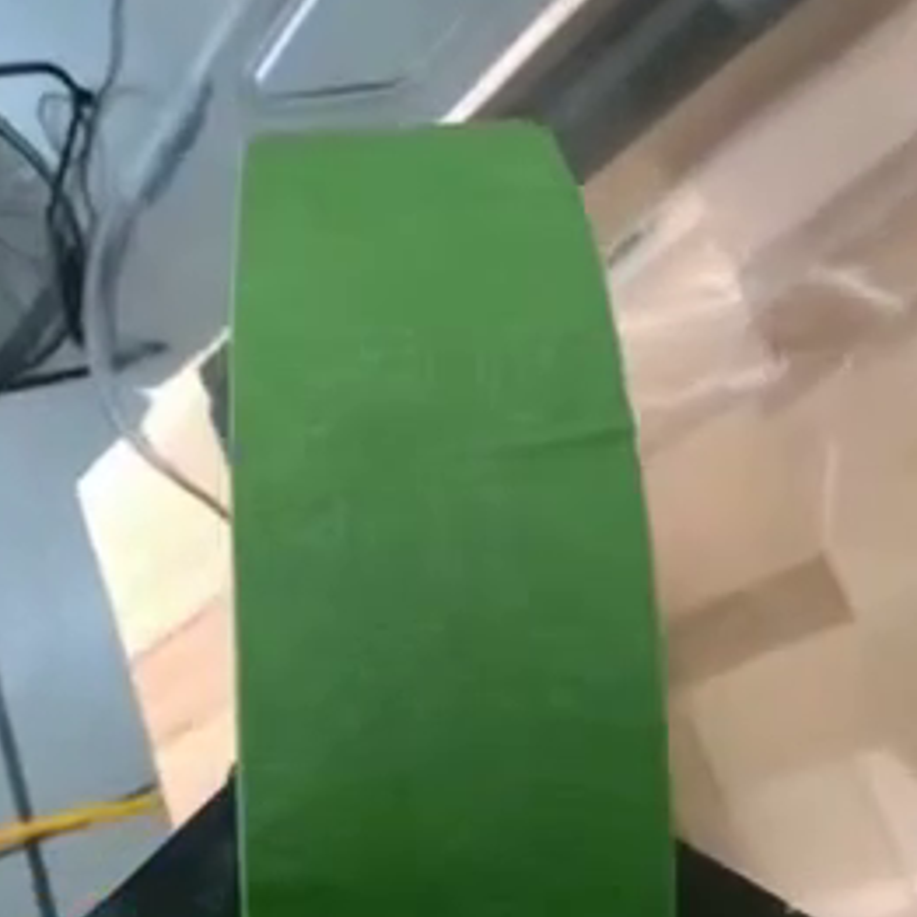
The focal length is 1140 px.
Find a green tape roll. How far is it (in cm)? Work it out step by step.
Pixel: (449, 516)
Edge pixels: (239, 699), (662, 682)
Size in the image = √((662 - 239)² + (699 - 682)²) = 423 px
Real size ≈ 2.5 cm
Depth = focal length × real size / size in the image = 1140 × 2.5 / 423 = 6.7 cm
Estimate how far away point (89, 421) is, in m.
1.908
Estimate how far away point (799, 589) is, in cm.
21.3
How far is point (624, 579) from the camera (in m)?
0.069
